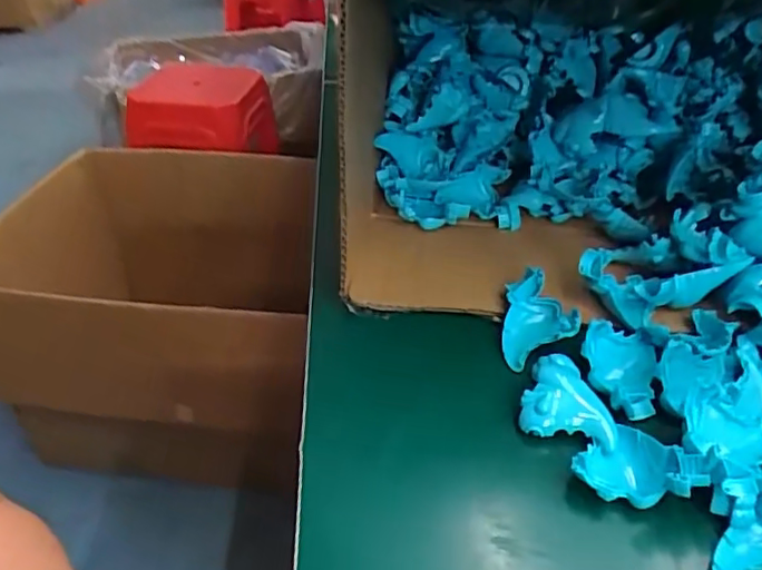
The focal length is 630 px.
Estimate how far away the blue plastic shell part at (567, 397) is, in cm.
38.9
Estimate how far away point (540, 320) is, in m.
0.42
